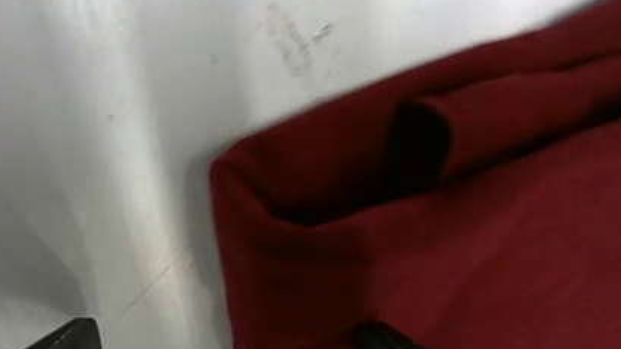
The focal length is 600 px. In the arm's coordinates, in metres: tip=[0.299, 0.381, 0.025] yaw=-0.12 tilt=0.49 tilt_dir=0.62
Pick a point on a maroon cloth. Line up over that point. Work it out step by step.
Maroon cloth: at (544, 256)
Going straight down, the gripper lands at: (202, 290)
Gap right in the image ≈ 0.091 m
Gap up in the image ≈ 0.006 m
Image right, in the arm's axes = (cos(yaw), sin(yaw)) = (cos(-0.12), sin(-0.12)) = (0.993, -0.120)
Image up, in the arm's axes = (-sin(yaw), cos(yaw)) = (0.120, 0.993)
Move = gap right · image right + gap up · image up = 0.091 · (0.993, -0.120) + 0.006 · (0.120, 0.993) = (0.091, -0.005) m
New position = tip + move = (0.299, 0.381) + (0.091, -0.005) = (0.390, 0.376) m
Distance to move = √(0.091² + (-0.005)²) = 0.091 m
Already lined up (within 0.02 m)? 0.091 ≥ 0.02, so no
